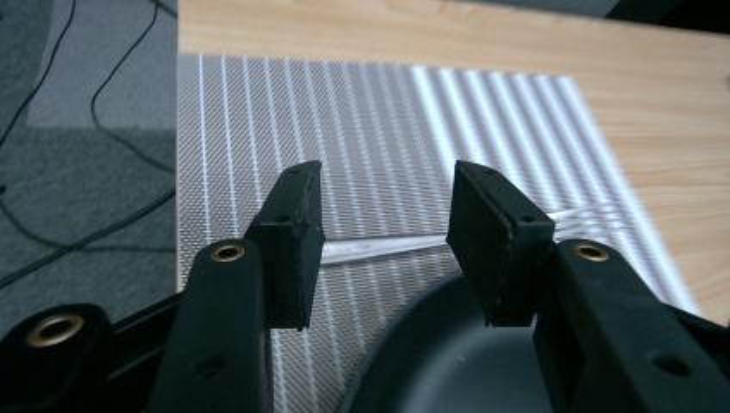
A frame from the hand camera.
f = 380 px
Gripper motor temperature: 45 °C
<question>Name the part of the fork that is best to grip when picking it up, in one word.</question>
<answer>Handle</answer>
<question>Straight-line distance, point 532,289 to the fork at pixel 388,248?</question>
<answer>Approximately 4.7 in</answer>
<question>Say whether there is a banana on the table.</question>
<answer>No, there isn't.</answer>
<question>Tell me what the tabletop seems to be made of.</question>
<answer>The tabletop seems to be made of light-coloured wood.</answer>
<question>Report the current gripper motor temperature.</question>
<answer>The gripper motor temperature is 45 °C.</answer>
